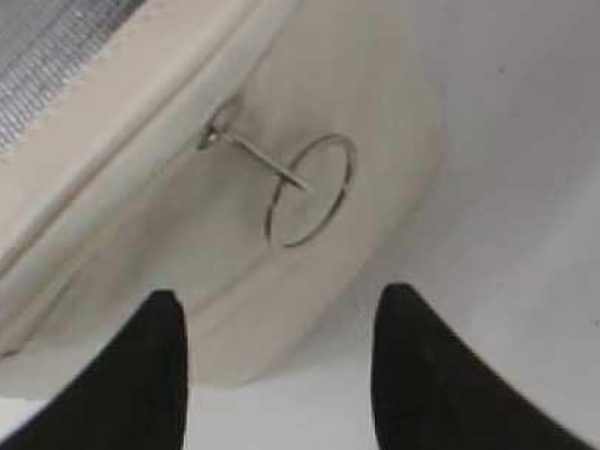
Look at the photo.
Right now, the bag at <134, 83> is 5.2 centimeters from the gripper tips.
